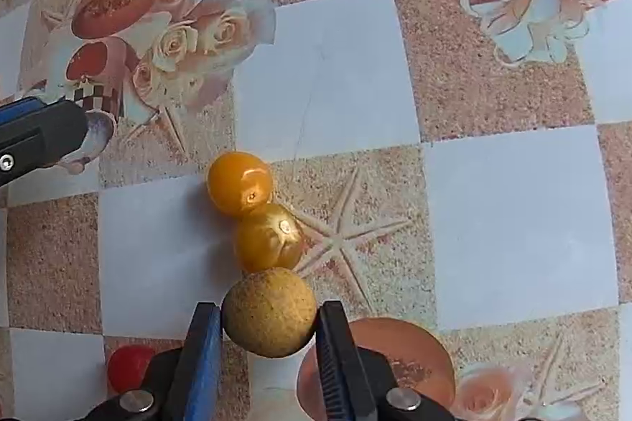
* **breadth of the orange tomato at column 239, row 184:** 2.1 cm
